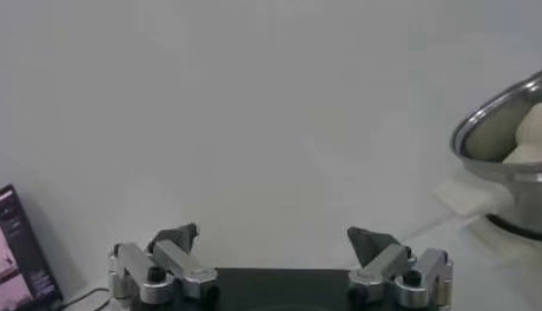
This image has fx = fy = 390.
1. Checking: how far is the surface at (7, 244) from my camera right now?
77.5 centimeters
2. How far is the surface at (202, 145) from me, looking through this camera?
73.4 centimeters
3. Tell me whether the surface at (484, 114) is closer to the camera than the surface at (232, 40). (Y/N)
Y
